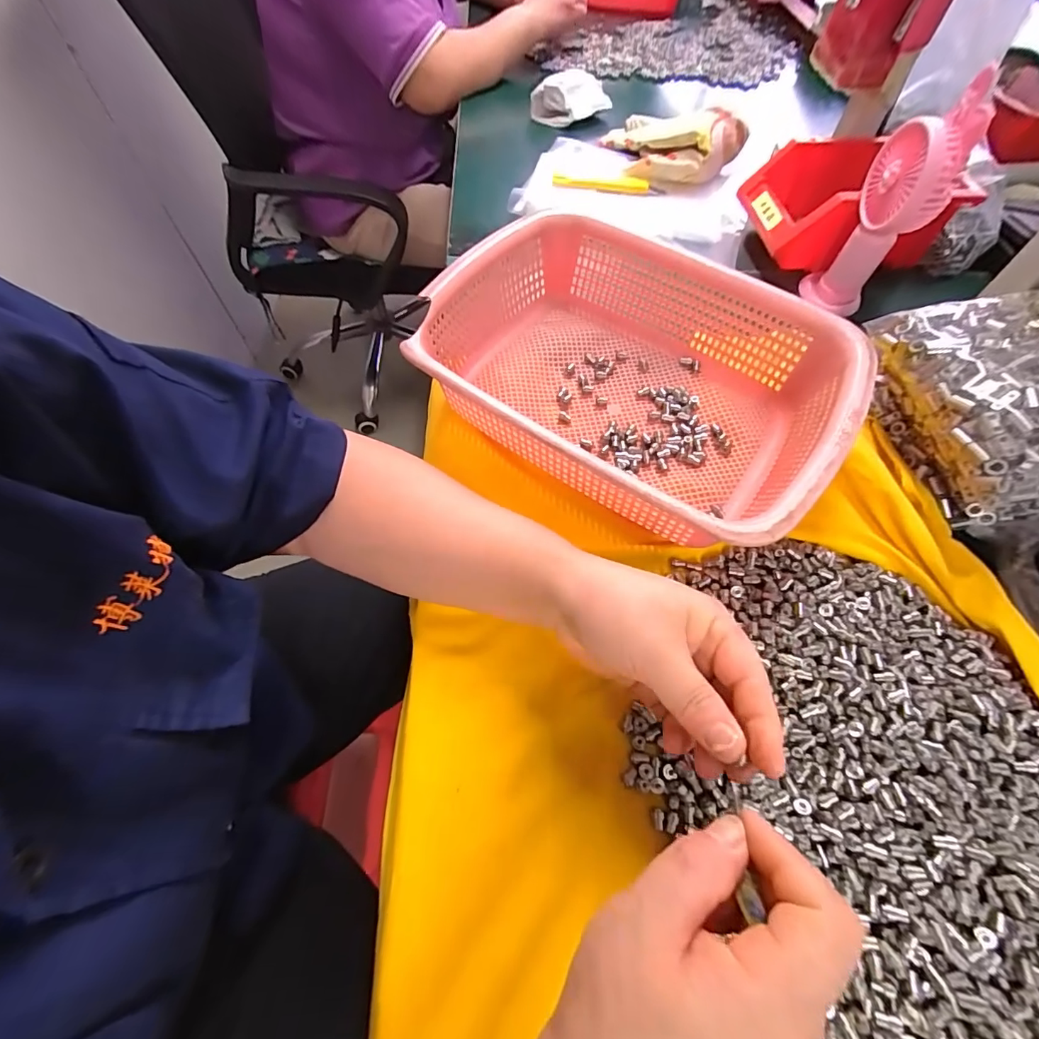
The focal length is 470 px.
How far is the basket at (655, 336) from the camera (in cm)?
35.5
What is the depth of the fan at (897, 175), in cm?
41.3
